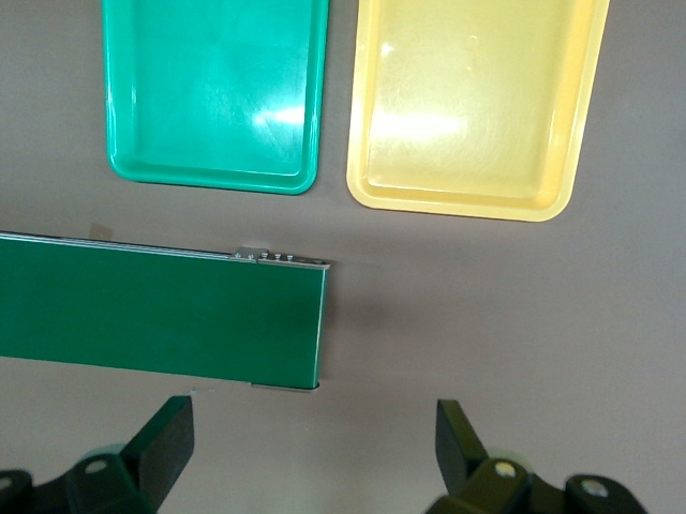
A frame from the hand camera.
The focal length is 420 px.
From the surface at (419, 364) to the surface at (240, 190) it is 33 centimetres.
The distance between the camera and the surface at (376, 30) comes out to 47 centimetres.
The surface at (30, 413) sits 60 centimetres from the camera.
